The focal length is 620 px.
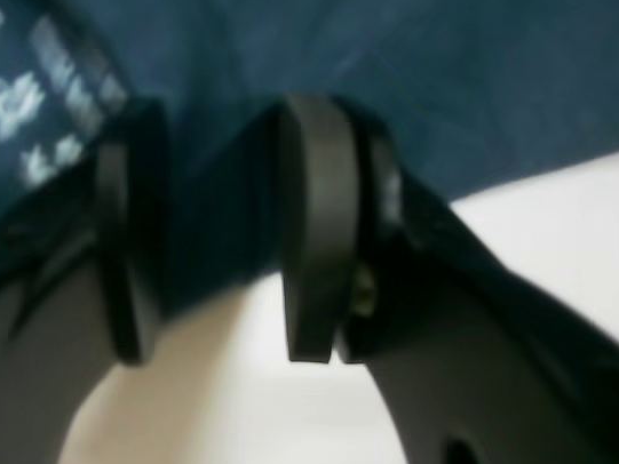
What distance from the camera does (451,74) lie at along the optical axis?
0.413ft

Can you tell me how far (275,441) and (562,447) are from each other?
96mm

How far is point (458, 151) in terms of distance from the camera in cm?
12.9

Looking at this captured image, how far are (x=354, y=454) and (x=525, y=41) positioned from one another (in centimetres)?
9.8

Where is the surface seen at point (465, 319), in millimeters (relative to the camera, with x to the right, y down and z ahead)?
(18, 10, 76)

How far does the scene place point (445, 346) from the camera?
81mm

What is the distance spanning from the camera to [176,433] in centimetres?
14.8

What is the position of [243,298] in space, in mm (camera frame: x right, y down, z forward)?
(-15, 14, 135)

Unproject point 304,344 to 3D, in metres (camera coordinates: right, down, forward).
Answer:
(-0.001, 0.017, 0.098)

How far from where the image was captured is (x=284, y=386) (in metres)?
0.145

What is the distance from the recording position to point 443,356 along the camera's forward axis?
82 mm

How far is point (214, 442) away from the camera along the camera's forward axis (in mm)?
149

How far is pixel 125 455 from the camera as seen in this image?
150 mm

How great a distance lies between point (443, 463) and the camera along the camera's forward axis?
0.279ft
